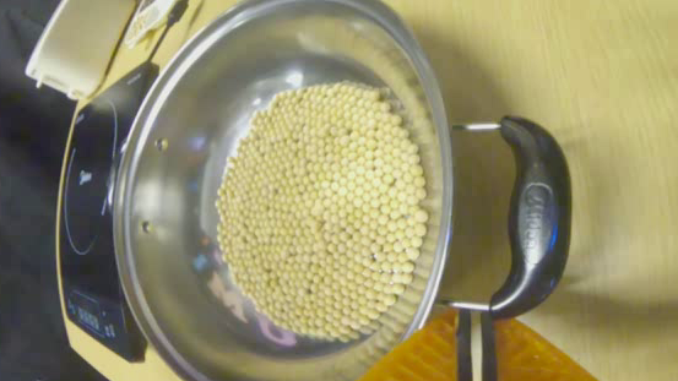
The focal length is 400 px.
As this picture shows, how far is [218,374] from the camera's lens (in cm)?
23.6

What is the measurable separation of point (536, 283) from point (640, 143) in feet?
0.37

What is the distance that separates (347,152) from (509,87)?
4.39 inches

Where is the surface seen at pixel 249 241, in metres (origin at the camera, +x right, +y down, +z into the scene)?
(-0.070, 0.044, 0.294)

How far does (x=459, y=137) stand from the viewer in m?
0.22

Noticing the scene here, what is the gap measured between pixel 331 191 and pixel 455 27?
0.487ft

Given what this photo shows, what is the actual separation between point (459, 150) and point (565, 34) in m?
0.10

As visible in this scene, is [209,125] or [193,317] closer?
[193,317]

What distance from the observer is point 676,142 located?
14.2cm

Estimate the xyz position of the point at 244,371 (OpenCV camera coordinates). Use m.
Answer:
(-0.075, 0.137, 0.238)

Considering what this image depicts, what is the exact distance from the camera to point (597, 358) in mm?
150

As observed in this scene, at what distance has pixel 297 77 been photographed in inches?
11.12

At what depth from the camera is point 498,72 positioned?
20.9 cm

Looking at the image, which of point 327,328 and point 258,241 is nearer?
point 327,328

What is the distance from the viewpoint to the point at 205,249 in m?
0.32

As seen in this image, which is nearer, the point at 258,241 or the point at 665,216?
the point at 665,216

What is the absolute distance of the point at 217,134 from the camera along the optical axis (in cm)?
32.1

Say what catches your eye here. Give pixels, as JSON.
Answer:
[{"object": "pot handle", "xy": [533, 215]}]
